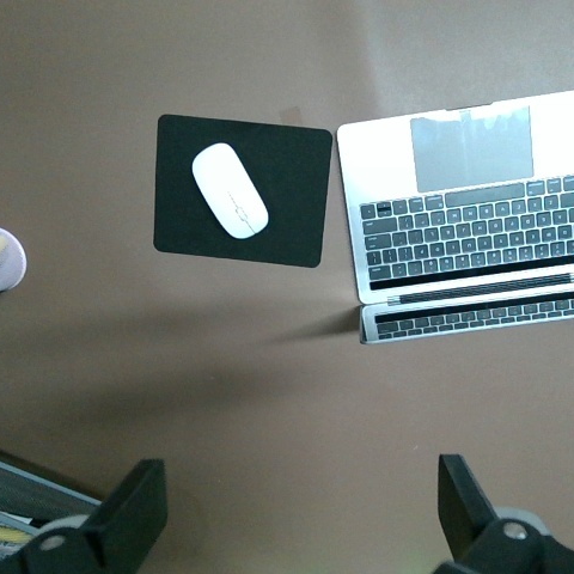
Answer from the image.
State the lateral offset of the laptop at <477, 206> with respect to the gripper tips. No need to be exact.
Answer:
Something like 18 cm right.
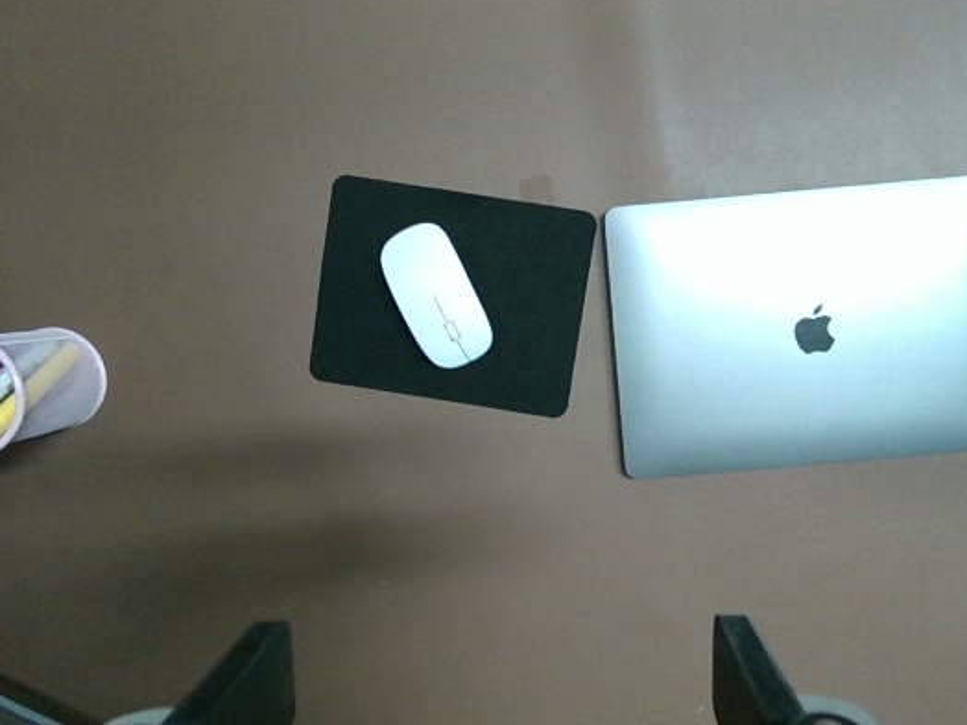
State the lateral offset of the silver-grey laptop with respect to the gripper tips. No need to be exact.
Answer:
Something like 21 cm right.
